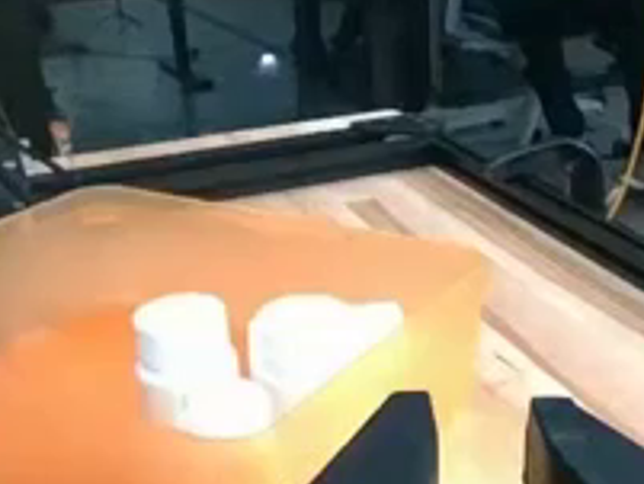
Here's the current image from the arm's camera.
Query: Estimate the camera's range to point (52,280). No need to be exact.
Result: approx. 59 centimeters
Query: Which is the closer of the two, point (184,213) or point (187,72)?
Result: point (184,213)
Query: What is the distance between the camera and point (402,65)? No need to be exact.
Result: approx. 293 centimeters
Query: Point (488,405) closer than point (478,203)?
Result: yes
Query: Looking at this photo, what's the depth of point (289,75)? No need to be exact.
Result: approx. 348 centimeters
Query: dist point (184,213) to point (289,75)? No need to be exact.
Result: approx. 294 centimeters
Query: Could you work out the distance between point (402,65) and point (478,203)? No need to be exact.
Result: approx. 223 centimeters
